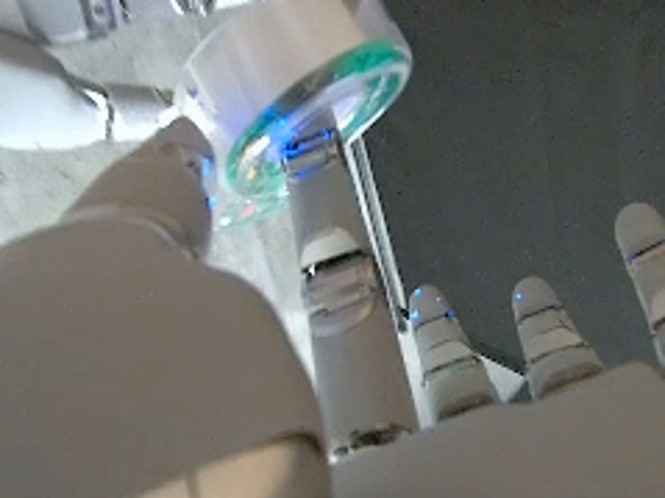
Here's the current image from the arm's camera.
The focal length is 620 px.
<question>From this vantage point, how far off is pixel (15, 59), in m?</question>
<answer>0.26 meters</answer>
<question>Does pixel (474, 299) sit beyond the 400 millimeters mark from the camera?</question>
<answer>yes</answer>
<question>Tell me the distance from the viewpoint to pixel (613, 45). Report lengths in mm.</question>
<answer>668 millimeters</answer>
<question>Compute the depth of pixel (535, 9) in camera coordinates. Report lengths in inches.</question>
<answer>28 inches</answer>
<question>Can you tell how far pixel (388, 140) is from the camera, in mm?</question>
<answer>1021 millimeters</answer>
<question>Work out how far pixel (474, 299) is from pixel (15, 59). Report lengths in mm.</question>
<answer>864 millimeters</answer>
